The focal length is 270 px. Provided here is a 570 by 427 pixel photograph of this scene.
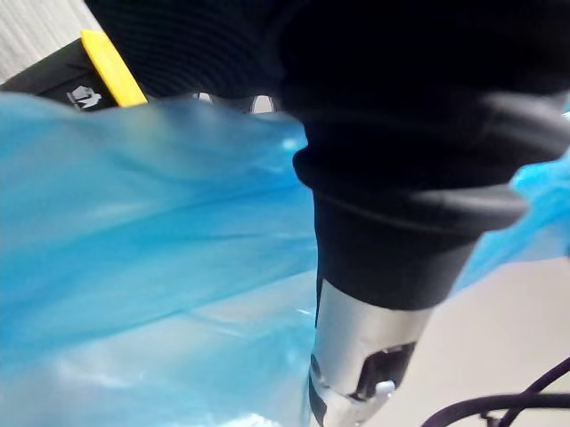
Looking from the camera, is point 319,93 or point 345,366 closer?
point 319,93

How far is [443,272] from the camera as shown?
0.206 ft

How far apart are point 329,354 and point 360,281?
0.033 metres

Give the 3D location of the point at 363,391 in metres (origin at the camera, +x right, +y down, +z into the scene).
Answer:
(0.024, 0.056, 0.088)

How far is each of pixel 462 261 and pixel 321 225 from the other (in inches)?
1.32

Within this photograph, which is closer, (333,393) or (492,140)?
(492,140)

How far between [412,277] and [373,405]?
57 millimetres

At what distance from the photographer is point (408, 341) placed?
3.02 inches

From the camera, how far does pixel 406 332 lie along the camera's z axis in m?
0.074

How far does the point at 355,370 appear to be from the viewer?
84 mm

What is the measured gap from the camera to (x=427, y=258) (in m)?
0.060

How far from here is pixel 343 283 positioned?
7.3 centimetres

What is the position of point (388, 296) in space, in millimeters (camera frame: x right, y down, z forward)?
(24, 19, 68)

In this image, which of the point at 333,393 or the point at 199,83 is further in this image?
the point at 333,393

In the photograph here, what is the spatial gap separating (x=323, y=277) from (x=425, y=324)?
0.031m

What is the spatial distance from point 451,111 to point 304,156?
1.23 inches

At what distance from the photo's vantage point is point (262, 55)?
2.06 inches

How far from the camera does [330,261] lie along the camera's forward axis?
0.073 m

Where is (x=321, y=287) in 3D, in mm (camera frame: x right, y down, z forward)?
(9, 20, 81)

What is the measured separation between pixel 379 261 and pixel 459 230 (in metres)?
0.018

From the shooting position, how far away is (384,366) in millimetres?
82
